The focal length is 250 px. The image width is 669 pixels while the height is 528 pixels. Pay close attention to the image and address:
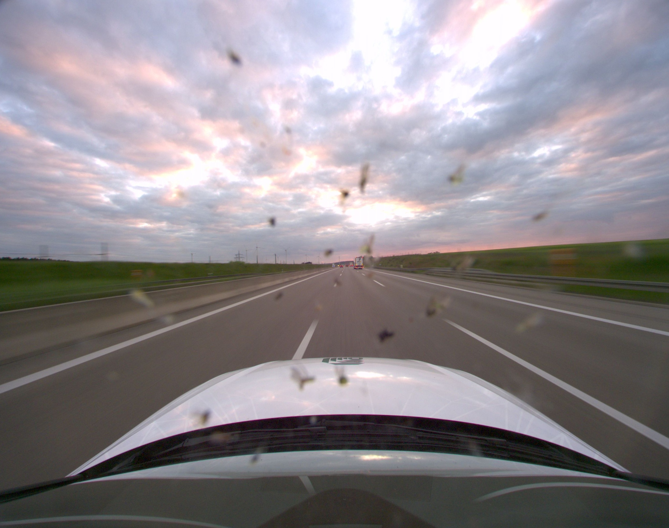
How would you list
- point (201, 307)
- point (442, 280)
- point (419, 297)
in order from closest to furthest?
point (201, 307) < point (419, 297) < point (442, 280)

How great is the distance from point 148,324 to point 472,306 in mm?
9765

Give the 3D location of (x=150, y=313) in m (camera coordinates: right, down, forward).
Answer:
(-5.44, 1.45, 7.24)

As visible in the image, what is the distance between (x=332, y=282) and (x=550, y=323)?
16812 mm

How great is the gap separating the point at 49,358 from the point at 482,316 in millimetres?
9458

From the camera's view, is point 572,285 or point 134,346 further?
point 572,285

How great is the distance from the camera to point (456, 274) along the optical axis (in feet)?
89.8

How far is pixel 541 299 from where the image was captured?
10.0m

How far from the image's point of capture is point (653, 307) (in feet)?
25.9

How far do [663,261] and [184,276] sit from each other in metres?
51.6

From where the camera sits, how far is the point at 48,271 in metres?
24.8

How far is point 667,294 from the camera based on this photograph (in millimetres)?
8333

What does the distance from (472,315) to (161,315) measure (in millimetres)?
9179

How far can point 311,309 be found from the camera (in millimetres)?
8580

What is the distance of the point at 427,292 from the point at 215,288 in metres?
10.4

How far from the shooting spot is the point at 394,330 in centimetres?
571

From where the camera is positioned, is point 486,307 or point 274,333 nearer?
point 274,333

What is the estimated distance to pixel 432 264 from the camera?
41.4m

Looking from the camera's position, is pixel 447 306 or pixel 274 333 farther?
pixel 447 306

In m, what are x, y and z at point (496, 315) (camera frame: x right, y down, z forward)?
(4.46, 1.47, 7.07)

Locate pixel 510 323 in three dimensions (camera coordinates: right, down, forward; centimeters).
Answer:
(418, 148, 612)

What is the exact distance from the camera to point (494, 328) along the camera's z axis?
5.72m

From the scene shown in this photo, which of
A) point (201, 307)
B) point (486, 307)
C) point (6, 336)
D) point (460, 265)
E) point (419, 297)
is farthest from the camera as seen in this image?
point (460, 265)
